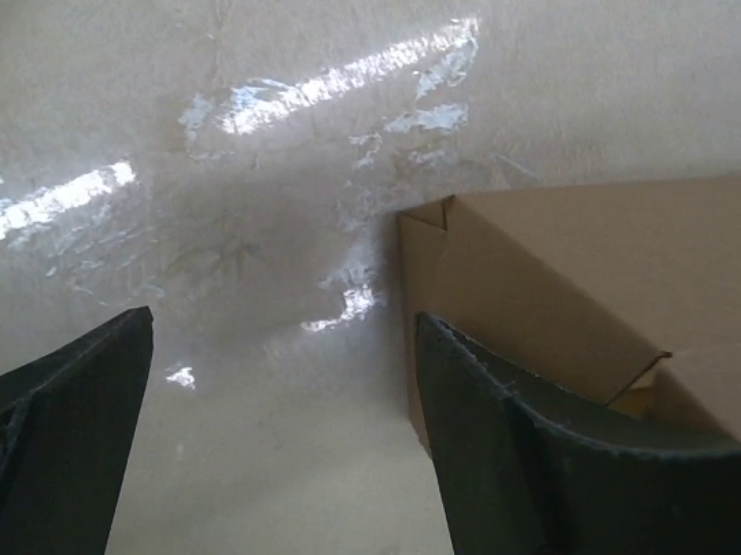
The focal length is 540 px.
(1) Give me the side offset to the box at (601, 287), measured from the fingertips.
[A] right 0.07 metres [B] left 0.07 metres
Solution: [A]
